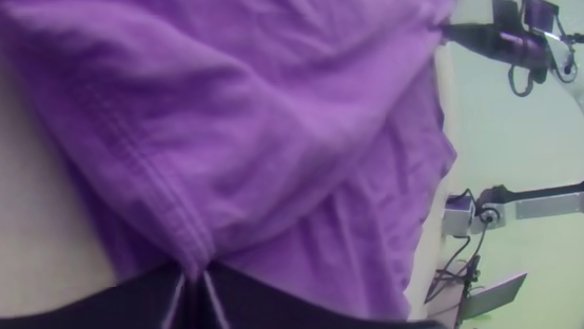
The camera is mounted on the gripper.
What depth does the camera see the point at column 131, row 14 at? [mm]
about 95 mm
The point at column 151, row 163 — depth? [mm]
about 95 mm
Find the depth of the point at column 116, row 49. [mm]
about 86 mm
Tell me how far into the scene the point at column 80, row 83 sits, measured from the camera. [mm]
about 82 mm
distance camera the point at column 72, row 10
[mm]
about 78 mm
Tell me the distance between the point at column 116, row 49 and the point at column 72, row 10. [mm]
about 17 mm
